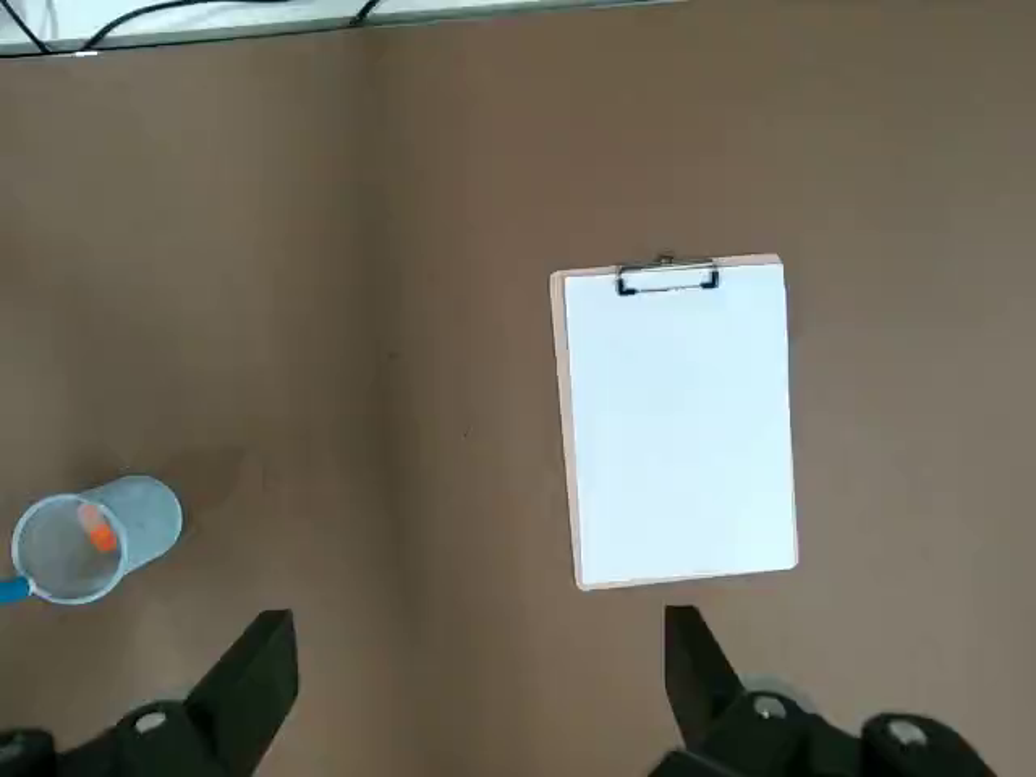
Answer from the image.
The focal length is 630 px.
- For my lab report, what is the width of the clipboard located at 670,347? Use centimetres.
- Approx. 22.1 centimetres
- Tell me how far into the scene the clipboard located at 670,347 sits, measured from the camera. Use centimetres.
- Approx. 59.6 centimetres
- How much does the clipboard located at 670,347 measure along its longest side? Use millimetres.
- Approx. 315 millimetres
